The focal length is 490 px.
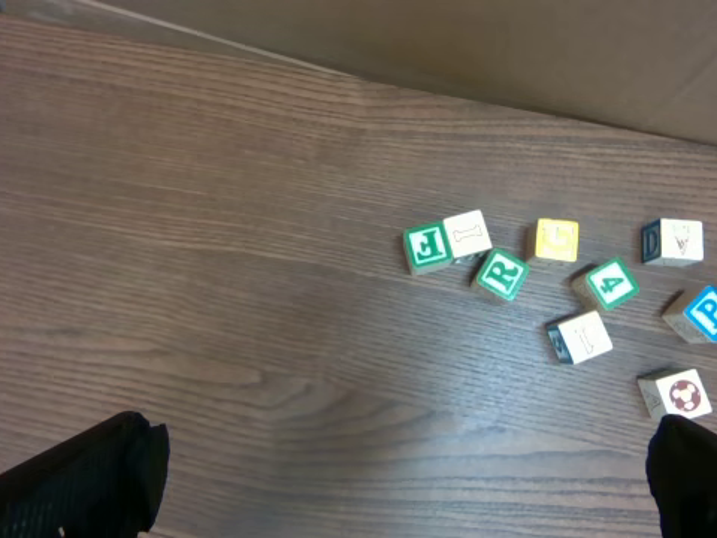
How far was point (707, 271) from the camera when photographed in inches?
14.33

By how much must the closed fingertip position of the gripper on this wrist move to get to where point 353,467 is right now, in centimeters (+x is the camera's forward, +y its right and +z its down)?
(26.2, -0.9, 11.2)

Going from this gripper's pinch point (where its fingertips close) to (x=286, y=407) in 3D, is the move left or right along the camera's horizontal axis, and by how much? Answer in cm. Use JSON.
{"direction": "left", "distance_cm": 5.9}

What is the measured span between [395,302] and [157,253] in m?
0.195

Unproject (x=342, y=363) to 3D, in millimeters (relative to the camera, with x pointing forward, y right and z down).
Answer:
(372, -11, 72)

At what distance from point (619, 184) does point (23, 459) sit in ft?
1.671

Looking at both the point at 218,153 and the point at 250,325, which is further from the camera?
the point at 218,153

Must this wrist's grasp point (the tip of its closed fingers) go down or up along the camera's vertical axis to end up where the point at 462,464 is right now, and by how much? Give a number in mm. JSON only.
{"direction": "down", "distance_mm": 109}

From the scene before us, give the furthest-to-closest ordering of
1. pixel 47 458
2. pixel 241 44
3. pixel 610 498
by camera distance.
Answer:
pixel 241 44, pixel 610 498, pixel 47 458

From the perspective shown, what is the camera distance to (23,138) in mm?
429

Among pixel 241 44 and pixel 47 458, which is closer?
pixel 47 458

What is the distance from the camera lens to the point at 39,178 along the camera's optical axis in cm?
42.1

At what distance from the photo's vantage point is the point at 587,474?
34.3 centimetres

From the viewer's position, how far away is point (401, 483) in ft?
1.154

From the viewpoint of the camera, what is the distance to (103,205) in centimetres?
41.2

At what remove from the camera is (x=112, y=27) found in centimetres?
44.5

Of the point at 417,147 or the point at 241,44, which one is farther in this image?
the point at 241,44

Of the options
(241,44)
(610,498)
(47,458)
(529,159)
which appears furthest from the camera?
(241,44)

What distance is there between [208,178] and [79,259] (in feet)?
0.396

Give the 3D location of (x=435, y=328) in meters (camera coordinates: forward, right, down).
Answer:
(0.372, 0.060, 0.045)

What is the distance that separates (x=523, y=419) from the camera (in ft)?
1.160

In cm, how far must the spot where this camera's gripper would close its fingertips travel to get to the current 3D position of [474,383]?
28.4

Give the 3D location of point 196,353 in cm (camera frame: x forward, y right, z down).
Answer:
(38.2, -12.4, 6.5)

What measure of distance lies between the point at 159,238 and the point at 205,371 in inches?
4.51

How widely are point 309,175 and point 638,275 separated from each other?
10.82 inches

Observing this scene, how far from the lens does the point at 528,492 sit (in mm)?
344

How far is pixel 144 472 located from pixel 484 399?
302mm
